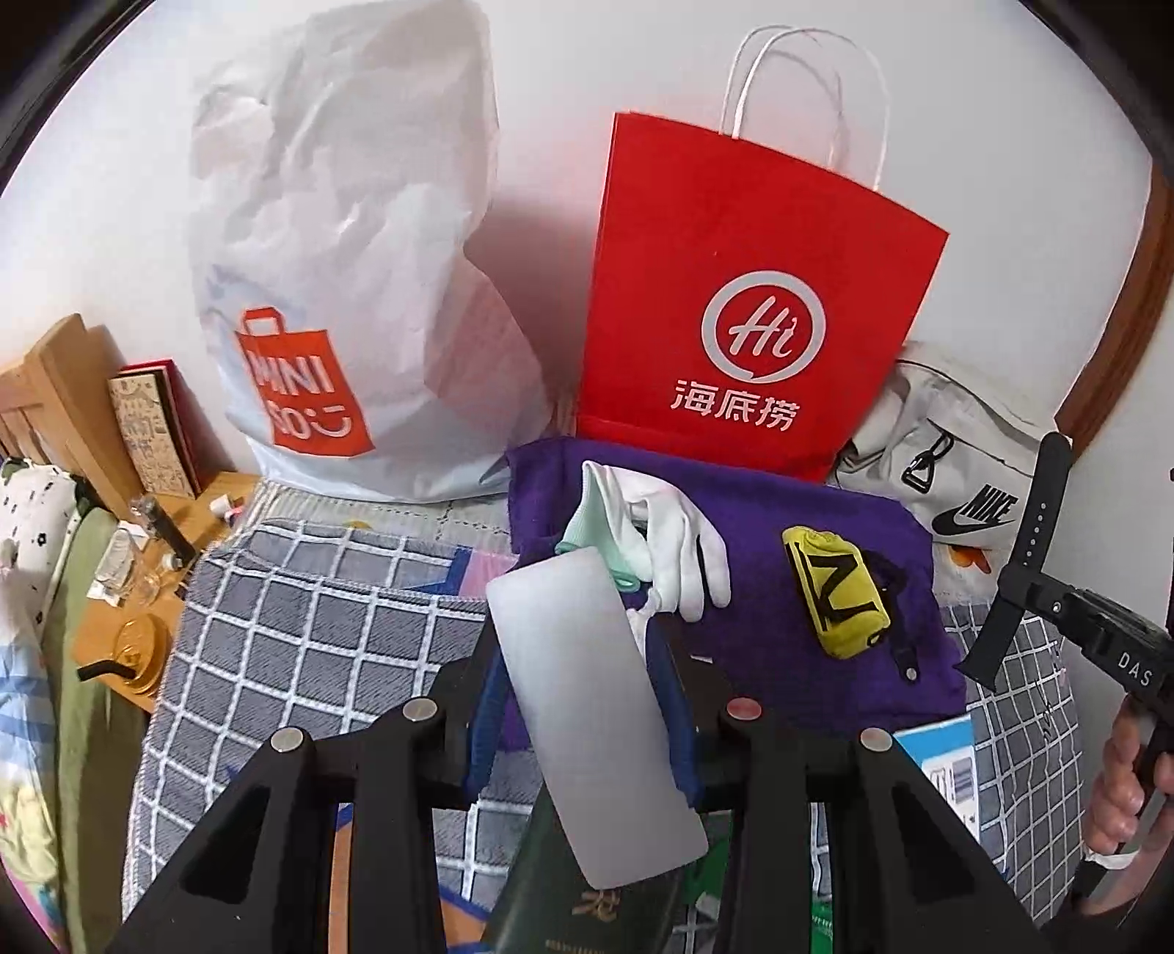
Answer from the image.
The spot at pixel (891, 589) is 0.02 metres above the table.
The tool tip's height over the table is 0.15 metres.
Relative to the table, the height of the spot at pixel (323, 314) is 0.17 metres.
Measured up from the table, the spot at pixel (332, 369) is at 0.14 metres.
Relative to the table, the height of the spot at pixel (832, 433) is 0.08 metres.
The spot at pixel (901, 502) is 0.04 metres above the table.
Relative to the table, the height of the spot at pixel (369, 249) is 0.20 metres.
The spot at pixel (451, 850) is 0.00 metres above the table.
